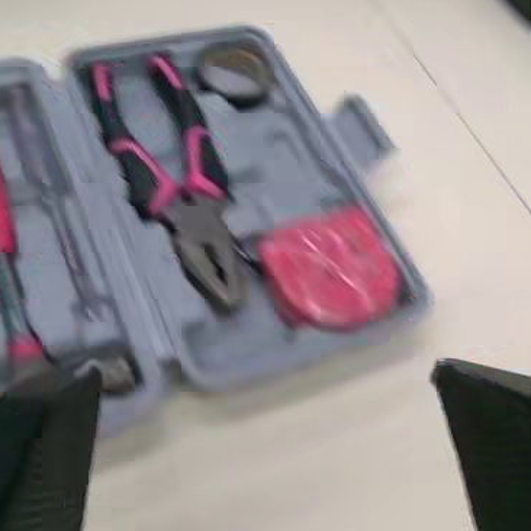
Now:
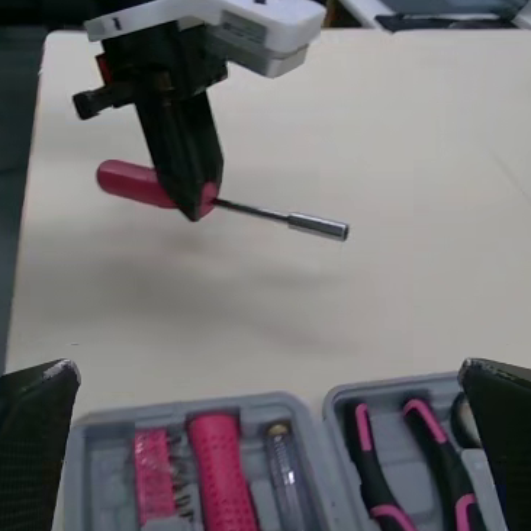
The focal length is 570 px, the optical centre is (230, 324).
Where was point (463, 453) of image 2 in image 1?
[200, 97]
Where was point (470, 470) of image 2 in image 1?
[206, 110]
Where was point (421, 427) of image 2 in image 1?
[159, 77]
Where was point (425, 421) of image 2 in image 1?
[163, 71]
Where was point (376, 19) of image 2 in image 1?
out of view
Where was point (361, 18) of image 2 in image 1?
out of view
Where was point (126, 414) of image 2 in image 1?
out of view
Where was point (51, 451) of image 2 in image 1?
on the gripper
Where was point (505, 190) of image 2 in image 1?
out of view
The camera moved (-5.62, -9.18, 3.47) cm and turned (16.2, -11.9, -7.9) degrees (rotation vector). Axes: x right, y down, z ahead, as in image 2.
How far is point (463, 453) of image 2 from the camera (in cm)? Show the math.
Same point in image 1: (200, 97)
Lens distortion: small
With the camera's turn undone = (200, 97) rotated by (-16.2, 11.9, 7.9) degrees = (337, 273)
Parallax in y = 273 - 453 = -180 px
Pixels from centre = 273 - 324 = -51 px
Depth = (focal length * move down - pixels from centre * move ahead) / parallax = (570 * (-9.18) - (-51) * 3.47) / (-180) = (-5232.6 - (-176.97)) / (-180) = -5055.63 / (-180) = 28.1 cm
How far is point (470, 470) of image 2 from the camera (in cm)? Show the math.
Same point in image 1: (206, 110)
Lens distortion: small
With the camera's turn undone = (206, 110) rotated by (-16.2, 11.9, 7.9) degrees = (341, 285)
Parallax in y = 285 - 470 = -185 px
Pixels from centre = 285 - 324 = -39 px
Depth = (focal length * move down - pixels from centre * move ahead) / parallax = (570 * (-9.18) - (-39) * 3.47) / (-185) = (-5232.6 - (-135.33)) / (-185) = -5097.27 / (-185) = 27.6 cm
